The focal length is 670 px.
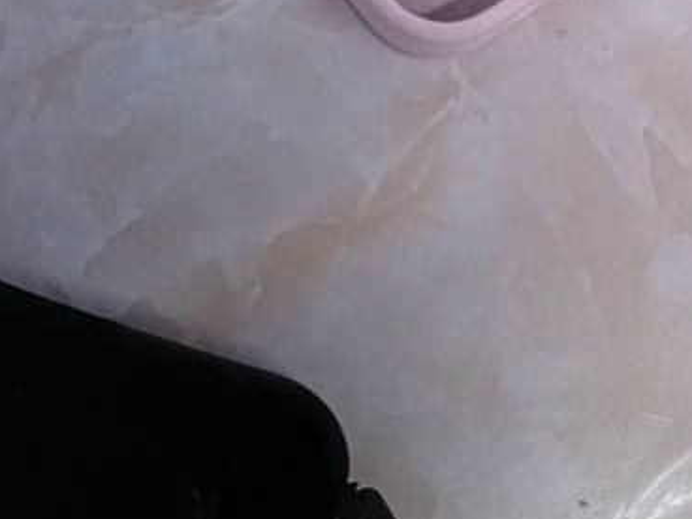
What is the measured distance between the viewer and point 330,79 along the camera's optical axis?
0.365ft

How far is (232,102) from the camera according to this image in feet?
0.359

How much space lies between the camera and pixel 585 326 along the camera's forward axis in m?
0.111

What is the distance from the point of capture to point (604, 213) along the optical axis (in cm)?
11.3

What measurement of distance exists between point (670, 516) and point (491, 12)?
0.315ft

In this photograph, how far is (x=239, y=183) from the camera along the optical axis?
0.355ft

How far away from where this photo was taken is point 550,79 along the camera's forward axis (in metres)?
0.114

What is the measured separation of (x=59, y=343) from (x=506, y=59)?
0.091 metres

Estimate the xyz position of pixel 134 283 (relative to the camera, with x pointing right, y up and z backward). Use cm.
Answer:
(-3.5, -0.4, -10.5)

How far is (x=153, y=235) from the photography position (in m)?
0.106

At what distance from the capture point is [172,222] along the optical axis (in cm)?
10.7

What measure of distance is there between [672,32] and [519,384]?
75 millimetres

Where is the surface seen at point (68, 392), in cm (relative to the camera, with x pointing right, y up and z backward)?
(-4.3, -2.2, -9.7)

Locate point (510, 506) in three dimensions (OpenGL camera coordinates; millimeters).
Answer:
(29, -42, -107)

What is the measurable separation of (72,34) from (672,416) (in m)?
0.130

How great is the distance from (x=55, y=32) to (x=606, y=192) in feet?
0.342

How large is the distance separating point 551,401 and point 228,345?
55 millimetres

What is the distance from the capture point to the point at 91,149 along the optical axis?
107 mm
